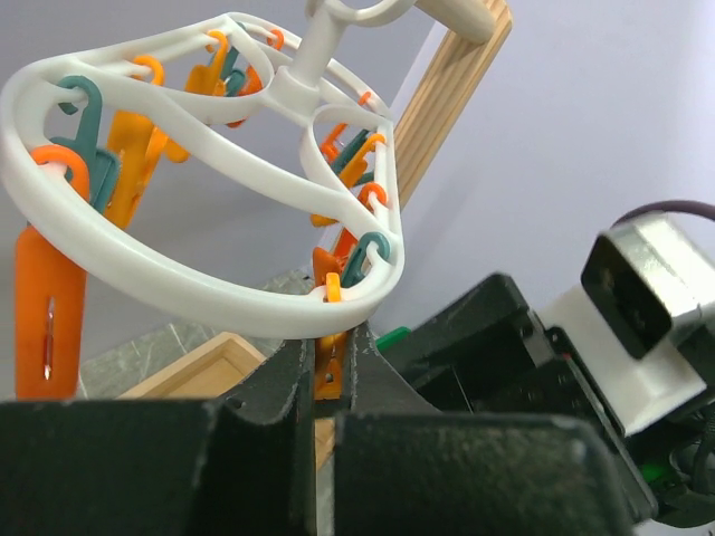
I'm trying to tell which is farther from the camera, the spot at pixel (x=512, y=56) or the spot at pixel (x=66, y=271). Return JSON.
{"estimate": "spot at pixel (x=512, y=56)"}

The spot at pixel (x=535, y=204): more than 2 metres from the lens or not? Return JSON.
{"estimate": false}

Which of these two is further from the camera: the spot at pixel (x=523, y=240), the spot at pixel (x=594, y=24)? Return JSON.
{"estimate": "spot at pixel (x=523, y=240)"}

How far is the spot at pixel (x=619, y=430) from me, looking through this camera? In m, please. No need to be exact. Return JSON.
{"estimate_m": 0.17}

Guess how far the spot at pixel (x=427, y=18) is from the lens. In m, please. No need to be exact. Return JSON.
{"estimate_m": 0.73}

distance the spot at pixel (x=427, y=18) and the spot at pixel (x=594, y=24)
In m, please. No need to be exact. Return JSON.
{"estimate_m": 0.26}

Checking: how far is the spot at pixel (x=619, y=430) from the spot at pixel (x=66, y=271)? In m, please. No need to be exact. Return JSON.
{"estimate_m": 0.20}

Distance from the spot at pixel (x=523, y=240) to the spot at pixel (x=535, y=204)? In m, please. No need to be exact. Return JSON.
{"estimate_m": 0.07}

